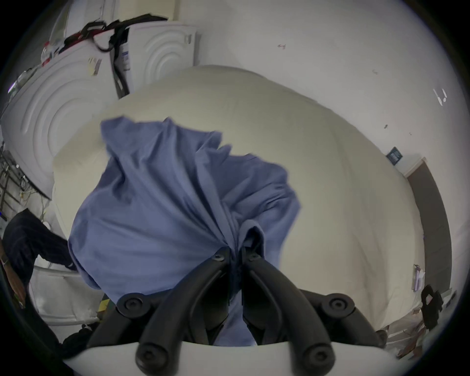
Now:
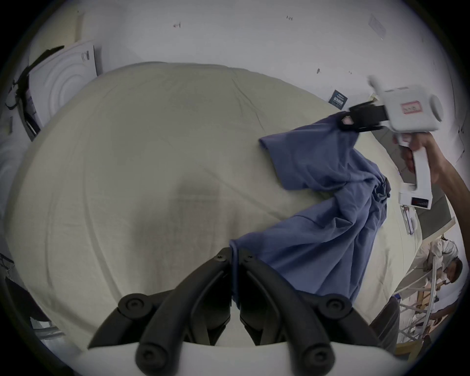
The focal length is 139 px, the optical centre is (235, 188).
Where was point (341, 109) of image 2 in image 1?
[395, 165]
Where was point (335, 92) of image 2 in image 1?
[394, 148]
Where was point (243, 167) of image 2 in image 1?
[344, 207]
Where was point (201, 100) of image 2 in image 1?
[319, 145]
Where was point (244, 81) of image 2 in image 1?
[335, 128]
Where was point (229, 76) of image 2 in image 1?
[325, 120]
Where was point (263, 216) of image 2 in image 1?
[349, 237]
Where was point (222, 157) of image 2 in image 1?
[336, 198]
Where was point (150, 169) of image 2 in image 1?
[305, 192]
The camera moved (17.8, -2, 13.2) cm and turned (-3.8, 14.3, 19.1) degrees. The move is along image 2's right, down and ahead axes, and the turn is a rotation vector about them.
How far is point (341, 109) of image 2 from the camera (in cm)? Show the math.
In image 1: (395, 165)
Lens distortion: too large to triangulate
Depth by eye ≈ 86.0 cm
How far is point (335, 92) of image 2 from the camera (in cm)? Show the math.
In image 1: (394, 148)
Lens distortion: too large to triangulate
Depth by eye ≈ 74.4 cm
